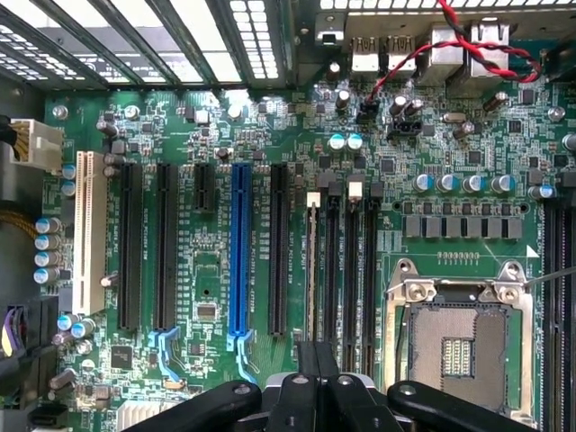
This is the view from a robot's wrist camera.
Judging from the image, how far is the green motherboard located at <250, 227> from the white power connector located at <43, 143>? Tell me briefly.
Just about 4.5 inches.

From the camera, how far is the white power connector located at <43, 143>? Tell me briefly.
The depth is 7.1 inches.

